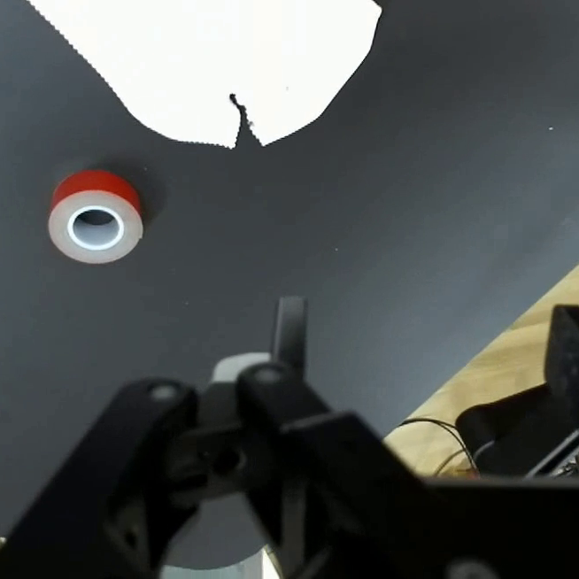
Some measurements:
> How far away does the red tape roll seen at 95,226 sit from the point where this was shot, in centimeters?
Approx. 38.9 cm
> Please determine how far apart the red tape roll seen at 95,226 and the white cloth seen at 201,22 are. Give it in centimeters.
Approx. 13.5 cm
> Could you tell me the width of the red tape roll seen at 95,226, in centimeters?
Approx. 4.9 cm
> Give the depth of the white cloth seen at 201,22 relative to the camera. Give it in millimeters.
Approx. 346 mm
